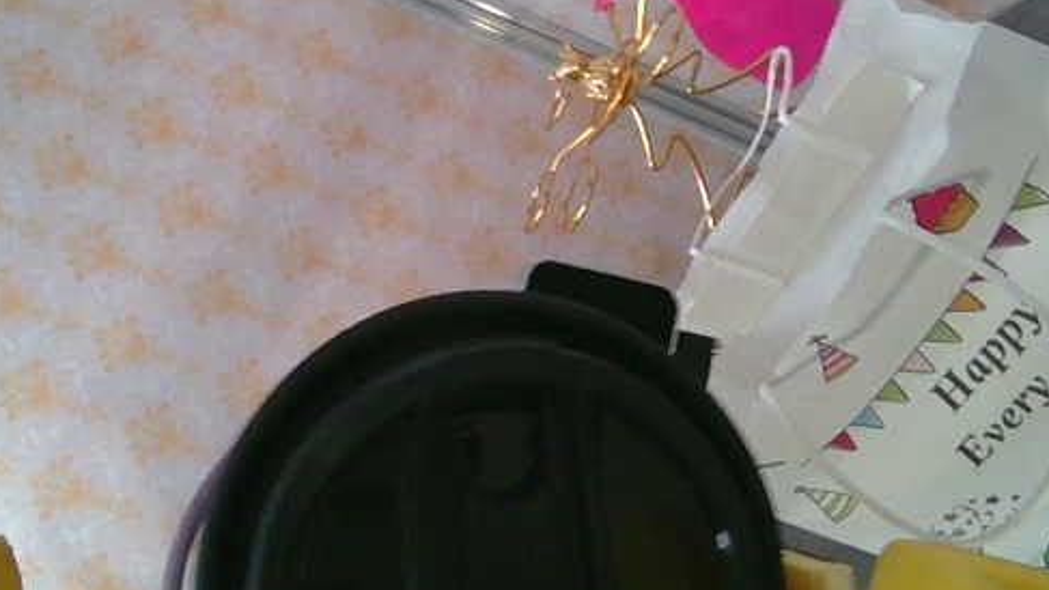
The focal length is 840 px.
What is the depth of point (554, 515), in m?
0.12
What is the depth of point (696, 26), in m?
0.64
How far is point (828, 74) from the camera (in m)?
0.37
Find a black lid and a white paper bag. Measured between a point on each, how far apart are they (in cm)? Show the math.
Black lid: pixel (509, 569), depth ≈ 11.3 cm
White paper bag: pixel (905, 291), depth ≈ 30.6 cm
Gap across the image ≈ 16.3 cm
Depth gap = 30.6 − 11.3 = 19.3 cm
Straight-line distance = √(gap across the image² + depth gap²) = √(16.3² + 19.3²) = 25.3 cm
